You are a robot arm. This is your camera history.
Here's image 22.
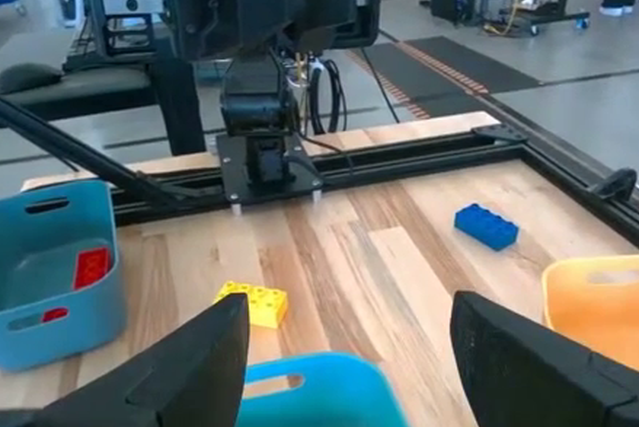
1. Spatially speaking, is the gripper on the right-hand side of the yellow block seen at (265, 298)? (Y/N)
Y
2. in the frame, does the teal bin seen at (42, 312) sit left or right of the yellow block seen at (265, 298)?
left
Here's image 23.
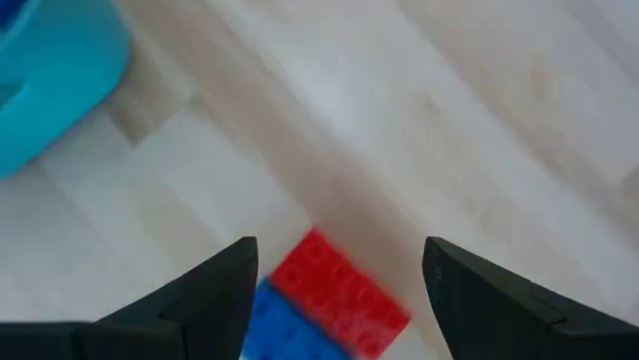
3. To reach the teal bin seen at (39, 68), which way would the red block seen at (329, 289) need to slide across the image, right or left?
left
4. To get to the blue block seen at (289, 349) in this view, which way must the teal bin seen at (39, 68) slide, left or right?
right
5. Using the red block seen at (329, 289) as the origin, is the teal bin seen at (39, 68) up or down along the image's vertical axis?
up
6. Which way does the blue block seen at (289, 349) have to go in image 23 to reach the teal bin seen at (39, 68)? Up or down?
up
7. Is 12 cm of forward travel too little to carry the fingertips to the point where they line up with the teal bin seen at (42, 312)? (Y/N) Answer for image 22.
Y
